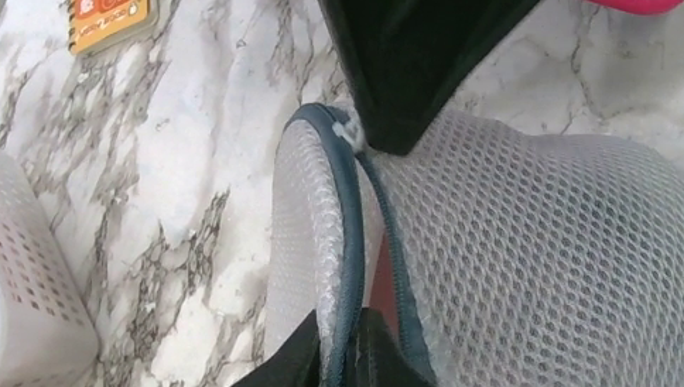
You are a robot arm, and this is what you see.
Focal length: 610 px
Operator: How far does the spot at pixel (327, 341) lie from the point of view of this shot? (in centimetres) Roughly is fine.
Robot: Around 12 cm
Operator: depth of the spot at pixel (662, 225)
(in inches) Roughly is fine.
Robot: Around 7 in
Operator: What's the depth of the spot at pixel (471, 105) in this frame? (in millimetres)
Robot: Around 335 mm
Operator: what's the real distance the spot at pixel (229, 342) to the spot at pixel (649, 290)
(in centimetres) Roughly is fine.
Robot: Around 26 cm
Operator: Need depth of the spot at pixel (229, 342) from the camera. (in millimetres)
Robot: Around 364 mm
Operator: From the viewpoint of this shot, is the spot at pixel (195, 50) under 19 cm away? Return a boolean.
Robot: False
